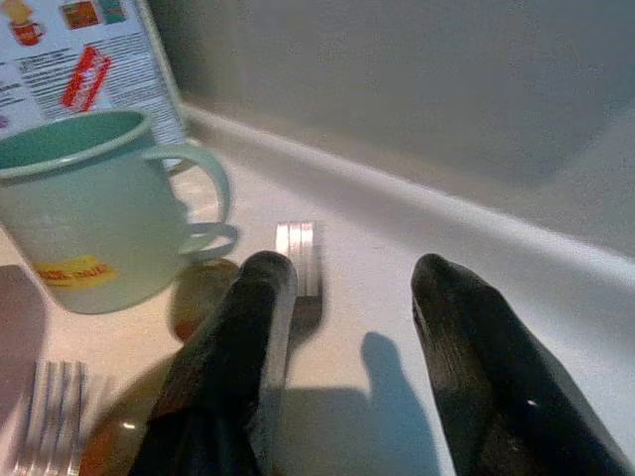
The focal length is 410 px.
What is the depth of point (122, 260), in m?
0.189
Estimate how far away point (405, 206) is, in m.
0.198
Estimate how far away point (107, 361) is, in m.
0.173
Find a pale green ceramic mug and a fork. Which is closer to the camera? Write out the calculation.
Pale green ceramic mug: at (91, 212), depth ≈ 17.3 cm
Fork: at (50, 451), depth ≈ 14.0 cm
Depths: 14.0 < 17.3
Answer: fork
